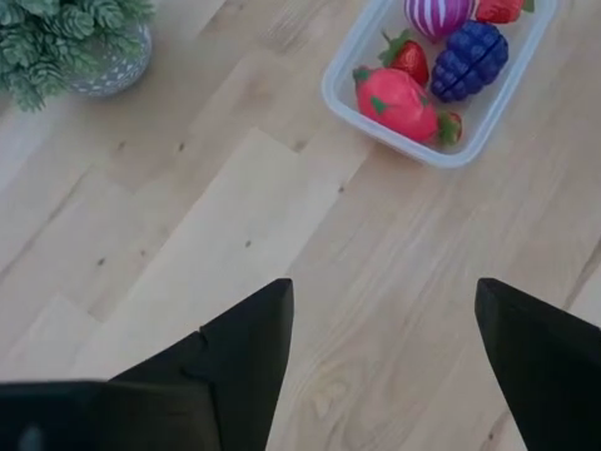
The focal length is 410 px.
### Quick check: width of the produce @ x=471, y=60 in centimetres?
I'd put it at 4.3 centimeters.

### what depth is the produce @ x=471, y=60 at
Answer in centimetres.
29.5 centimeters or so.

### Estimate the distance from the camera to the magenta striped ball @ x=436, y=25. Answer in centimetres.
Estimated at 31.0 centimeters.

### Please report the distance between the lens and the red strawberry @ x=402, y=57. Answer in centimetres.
The camera is 31.2 centimeters from the red strawberry @ x=402, y=57.

